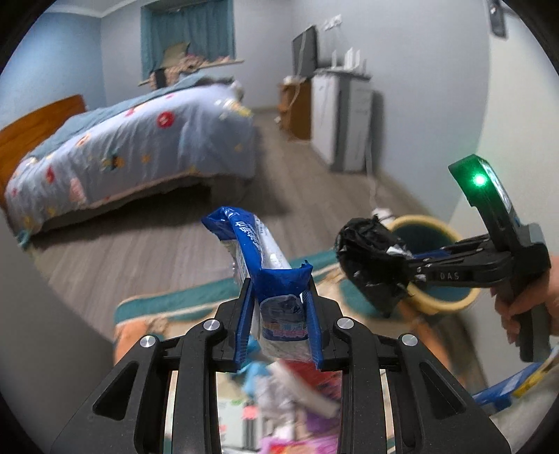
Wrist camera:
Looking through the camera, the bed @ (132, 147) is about seventy centimetres away.
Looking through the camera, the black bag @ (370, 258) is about twenty-four centimetres away.
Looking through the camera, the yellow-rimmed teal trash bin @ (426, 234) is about forty-five centimetres away.
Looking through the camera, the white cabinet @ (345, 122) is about one hundred two centimetres away.
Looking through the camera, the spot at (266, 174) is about one hundred twenty centimetres away.
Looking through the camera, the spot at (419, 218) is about forty-four centimetres away.
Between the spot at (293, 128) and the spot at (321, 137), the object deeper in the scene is the spot at (293, 128).
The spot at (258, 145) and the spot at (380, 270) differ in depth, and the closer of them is the spot at (380, 270).
